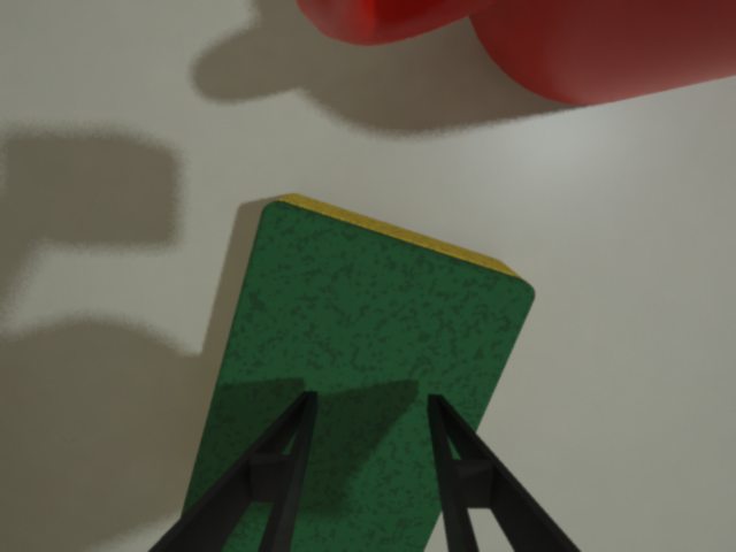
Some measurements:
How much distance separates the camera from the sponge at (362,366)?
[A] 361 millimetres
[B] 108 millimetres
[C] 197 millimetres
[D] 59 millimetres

B

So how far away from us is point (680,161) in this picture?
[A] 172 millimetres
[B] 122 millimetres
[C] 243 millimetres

B

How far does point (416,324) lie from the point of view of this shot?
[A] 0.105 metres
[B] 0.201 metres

A

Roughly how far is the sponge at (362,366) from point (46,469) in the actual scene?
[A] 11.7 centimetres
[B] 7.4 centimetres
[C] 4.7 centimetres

A

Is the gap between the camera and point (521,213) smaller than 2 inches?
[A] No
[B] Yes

A

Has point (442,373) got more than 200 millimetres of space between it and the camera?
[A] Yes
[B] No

B

